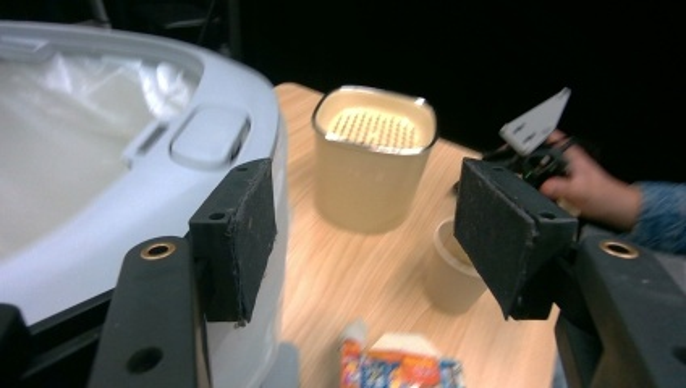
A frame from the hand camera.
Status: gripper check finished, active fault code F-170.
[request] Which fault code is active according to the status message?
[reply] The active fault code is F-170.
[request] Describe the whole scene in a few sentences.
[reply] Two black gripper jaws reach in from the bottom of the view over a light wooden table. On the table are a cream rounded-square container with a shiny rim, a small cup and a colourful wrapper, with a large white lined bin to the left. At the right, someone's hand holds a dark device against a very dark background.
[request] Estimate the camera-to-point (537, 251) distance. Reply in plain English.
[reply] Depth: 7.5 cm.
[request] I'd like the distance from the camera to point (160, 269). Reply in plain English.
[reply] The camera is 6.5 cm from point (160, 269).
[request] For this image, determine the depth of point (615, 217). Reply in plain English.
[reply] Estimated at 44.3 cm.
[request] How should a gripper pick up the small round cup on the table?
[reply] Grip it gently around its sides and keep it upright, in case there is something inside.
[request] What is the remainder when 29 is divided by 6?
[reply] The remainder is 5
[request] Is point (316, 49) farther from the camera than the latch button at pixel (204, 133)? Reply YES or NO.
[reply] YES
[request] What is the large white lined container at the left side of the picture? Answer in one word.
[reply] Bin
